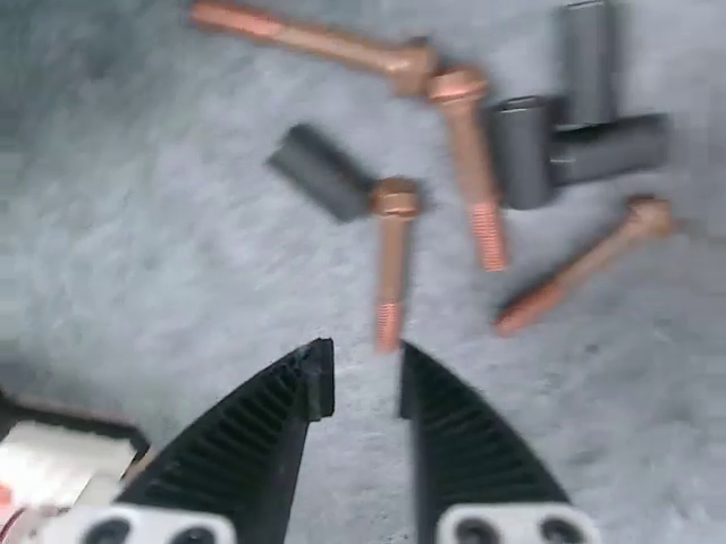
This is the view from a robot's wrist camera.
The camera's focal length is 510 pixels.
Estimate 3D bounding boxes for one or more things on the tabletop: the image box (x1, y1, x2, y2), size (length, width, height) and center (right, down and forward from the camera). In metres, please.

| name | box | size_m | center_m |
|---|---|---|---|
| copper bolt | [429, 67, 508, 271] | [0.074, 0.016, 0.016] | [0.039, -0.032, 0.176] |
| dark grey cylinder | [551, 114, 670, 186] | [0.037, 0.016, 0.016] | [0.080, -0.042, 0.169] |
| dark grey cylinder | [267, 124, 375, 222] | [0.036, 0.017, 0.016] | [-0.012, -0.035, 0.178] |
| copper bolt | [372, 177, 420, 352] | [0.072, 0.016, 0.016] | [0.012, 0.000, 0.194] |

